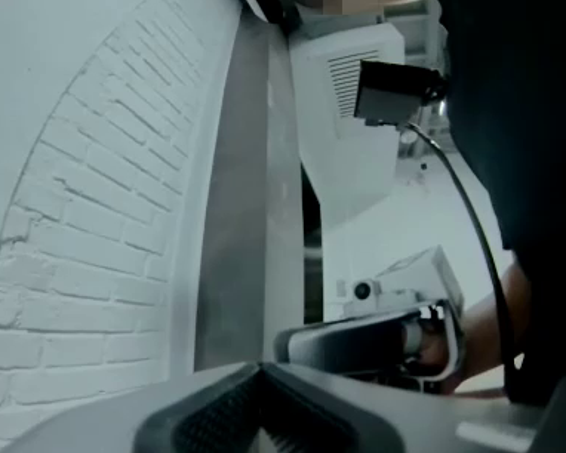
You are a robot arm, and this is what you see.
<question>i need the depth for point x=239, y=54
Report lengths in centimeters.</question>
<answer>Depth: 97.6 centimeters.</answer>
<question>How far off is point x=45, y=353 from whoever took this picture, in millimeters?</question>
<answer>206 millimeters, roughly.</answer>
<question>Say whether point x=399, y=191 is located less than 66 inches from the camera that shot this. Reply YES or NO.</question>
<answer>NO</answer>
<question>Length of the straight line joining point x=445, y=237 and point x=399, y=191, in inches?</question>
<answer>roughly 36.0 inches</answer>
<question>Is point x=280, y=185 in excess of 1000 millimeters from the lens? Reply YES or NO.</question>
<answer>NO</answer>
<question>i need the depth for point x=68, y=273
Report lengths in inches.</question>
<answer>That's 11.1 inches.</answer>
